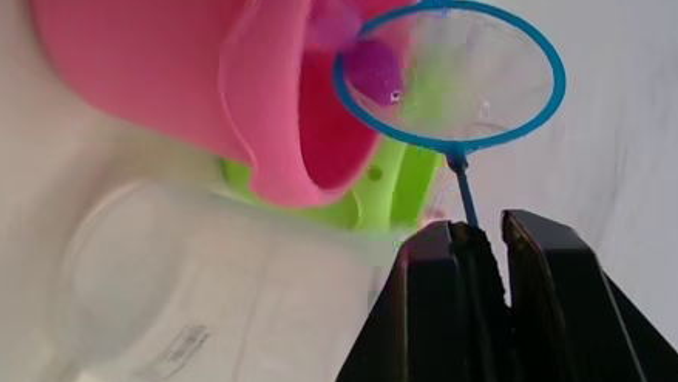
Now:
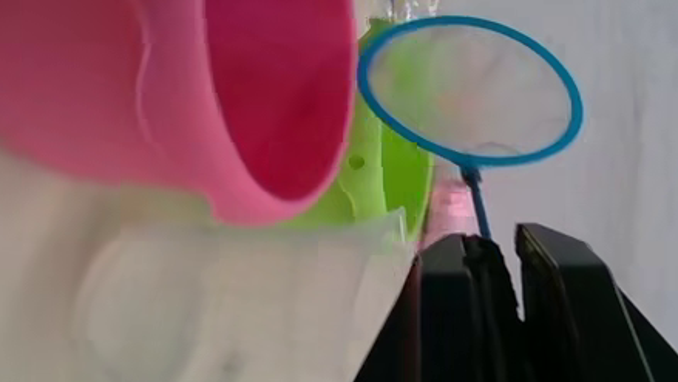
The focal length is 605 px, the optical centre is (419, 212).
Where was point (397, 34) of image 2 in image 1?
moved
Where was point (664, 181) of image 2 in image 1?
[633, 280]
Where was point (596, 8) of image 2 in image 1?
[614, 103]
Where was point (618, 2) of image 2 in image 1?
[635, 104]
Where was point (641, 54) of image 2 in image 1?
[643, 158]
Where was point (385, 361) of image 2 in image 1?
on the gripper
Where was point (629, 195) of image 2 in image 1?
hidden
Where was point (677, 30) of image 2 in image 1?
out of view
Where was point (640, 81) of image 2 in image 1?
[635, 181]
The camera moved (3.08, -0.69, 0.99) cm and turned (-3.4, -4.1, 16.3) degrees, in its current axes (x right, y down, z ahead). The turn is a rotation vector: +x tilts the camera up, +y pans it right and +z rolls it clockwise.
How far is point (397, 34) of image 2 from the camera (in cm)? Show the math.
Match in image 1: it moved, so can't triangulate
Estimated depth ≈ 20.8 cm
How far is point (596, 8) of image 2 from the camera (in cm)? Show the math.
Match in image 1: (614, 103)
Lens distortion: small
With the camera's turn undone = (614, 103) rotated by (3.4, 4.1, -16.3) degrees = (620, 4)
Parallax in x = 620 - 596 = 24 px
Pixels from centre = 620 - 419 = 201 px
Depth = (focal length × move right - pixels from centre × move ahead) / parallax = (605 × 3.08 - 201 × 0.99) / 24 = (1863.4 - 198.99) / 24 = 1664.41 / 24 = 69.4 cm
